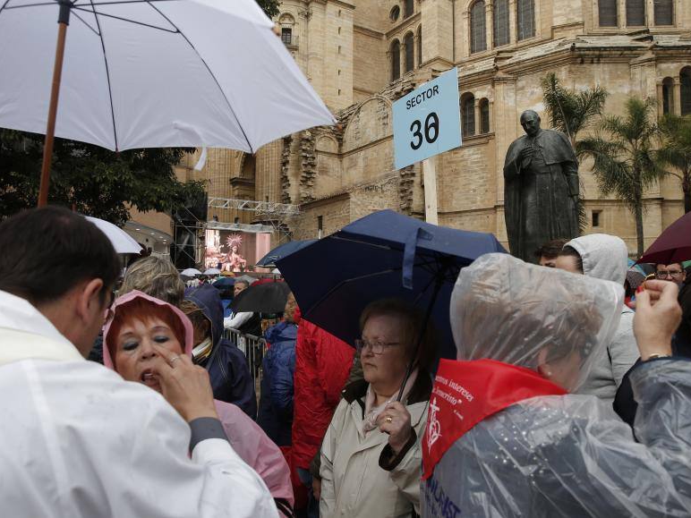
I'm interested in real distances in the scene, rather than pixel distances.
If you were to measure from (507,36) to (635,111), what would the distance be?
11911 mm

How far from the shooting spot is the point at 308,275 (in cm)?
294

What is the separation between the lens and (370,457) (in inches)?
87.5

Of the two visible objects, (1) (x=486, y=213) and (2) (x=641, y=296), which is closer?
(2) (x=641, y=296)

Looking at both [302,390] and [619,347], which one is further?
[302,390]

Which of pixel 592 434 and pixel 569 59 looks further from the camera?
pixel 569 59

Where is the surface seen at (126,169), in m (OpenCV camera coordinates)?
(-4.98, -2.04, 11.61)

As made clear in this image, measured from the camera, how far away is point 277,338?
14.9 ft

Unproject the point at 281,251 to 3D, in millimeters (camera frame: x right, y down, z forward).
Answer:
(-1485, -166, 11865)

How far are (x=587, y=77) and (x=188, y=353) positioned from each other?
1111 inches

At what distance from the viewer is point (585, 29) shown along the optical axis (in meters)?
28.6

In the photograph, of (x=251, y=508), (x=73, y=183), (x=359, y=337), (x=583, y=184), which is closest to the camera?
(x=251, y=508)

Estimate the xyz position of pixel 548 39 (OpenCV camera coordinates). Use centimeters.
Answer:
(1136, -1229, 2878)

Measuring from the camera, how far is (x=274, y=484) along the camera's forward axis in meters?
1.95

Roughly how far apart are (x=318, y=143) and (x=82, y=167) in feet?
80.3

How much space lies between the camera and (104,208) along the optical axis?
12178 mm

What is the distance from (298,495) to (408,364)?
1.75m

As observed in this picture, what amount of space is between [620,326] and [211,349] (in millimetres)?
2093

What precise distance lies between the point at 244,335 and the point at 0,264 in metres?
6.49

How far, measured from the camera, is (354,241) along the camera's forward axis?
8.49 ft

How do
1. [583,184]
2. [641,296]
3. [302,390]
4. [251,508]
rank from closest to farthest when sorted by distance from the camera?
[251,508] < [641,296] < [302,390] < [583,184]

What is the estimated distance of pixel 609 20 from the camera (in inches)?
1145

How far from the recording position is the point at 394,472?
6.40 feet
